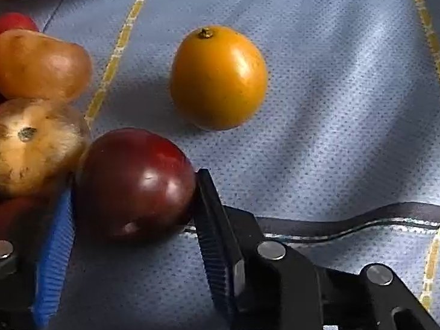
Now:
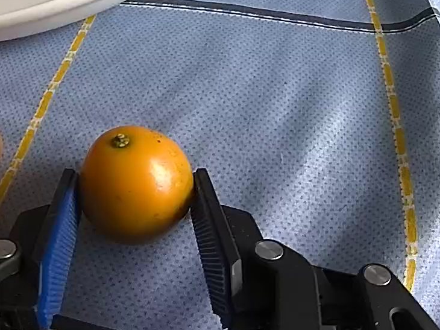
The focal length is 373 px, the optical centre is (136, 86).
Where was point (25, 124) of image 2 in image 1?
[108, 53]
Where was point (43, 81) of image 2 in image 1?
[120, 19]
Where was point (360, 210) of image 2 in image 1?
[408, 97]
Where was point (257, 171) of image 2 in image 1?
[316, 70]
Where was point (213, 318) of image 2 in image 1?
[296, 192]
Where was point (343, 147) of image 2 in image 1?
[385, 49]
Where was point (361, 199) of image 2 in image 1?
[407, 89]
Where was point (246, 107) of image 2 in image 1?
[299, 23]
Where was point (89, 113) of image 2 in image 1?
[166, 37]
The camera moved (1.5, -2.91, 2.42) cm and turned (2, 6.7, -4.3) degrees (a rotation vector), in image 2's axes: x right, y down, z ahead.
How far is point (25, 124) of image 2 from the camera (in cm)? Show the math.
Same point in image 1: (108, 53)
Lens distortion: too large to triangulate
Estimated depth ≈ 16.0 cm
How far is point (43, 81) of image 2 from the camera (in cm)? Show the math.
Same point in image 1: (120, 19)
Lens distortion: small
Corrected for the turn = (120, 19) rotated by (-2, -6.7, 4.3) degrees = (81, 29)
Parallax in y = 29 − 81 = -52 px
Pixels from centre = 29 − 86 = -57 px
Depth = (focal length × move down − pixels from centre × move ahead) ÷ parallax = (373 × (-2.91) − (-57) × 2.42) ÷ (-52) = (-1085.43 − (-137.94)) ÷ (-52) = -947.49 ÷ (-52) = 18.2 cm
